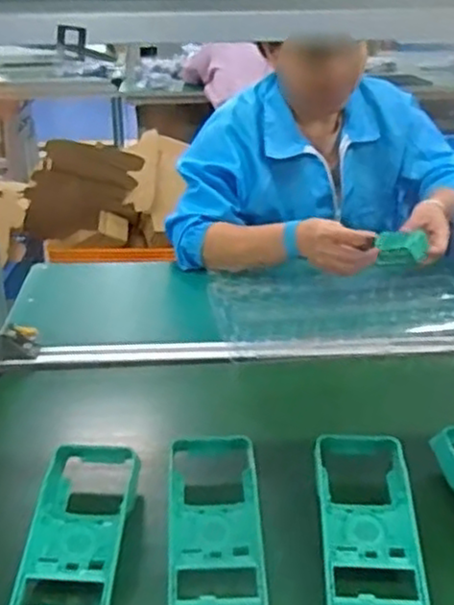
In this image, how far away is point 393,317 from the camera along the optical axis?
100.4 cm

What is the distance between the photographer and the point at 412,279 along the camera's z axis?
1.136 metres

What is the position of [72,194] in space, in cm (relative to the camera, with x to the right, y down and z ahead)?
(-46.0, -32.2, 204.2)

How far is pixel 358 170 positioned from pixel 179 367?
565 millimetres

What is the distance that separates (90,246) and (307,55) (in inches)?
42.47

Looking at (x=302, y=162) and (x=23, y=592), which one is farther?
(x=302, y=162)

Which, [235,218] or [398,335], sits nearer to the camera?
[398,335]

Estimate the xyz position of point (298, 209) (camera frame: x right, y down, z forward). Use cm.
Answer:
(12.6, -16.3, 121.5)

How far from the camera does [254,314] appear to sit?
1007 mm

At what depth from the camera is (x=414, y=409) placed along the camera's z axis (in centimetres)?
90.5

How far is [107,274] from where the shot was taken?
127.1 cm

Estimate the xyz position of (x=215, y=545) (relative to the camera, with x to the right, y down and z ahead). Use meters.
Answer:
(-0.010, 0.210, 0.623)

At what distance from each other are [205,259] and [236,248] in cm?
5.4

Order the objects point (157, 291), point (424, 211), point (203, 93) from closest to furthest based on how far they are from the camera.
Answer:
point (424, 211) < point (157, 291) < point (203, 93)

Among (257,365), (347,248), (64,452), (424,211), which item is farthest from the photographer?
(424,211)

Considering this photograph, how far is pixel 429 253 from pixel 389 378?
25.0 cm

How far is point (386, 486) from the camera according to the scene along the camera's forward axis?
0.705m

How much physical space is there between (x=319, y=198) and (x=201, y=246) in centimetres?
22.9

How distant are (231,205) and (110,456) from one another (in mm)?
564

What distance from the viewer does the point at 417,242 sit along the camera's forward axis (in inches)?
41.58

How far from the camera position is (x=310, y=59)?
3.659ft

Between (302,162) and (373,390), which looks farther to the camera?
(302,162)

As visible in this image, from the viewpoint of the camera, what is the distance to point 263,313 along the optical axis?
1.016m
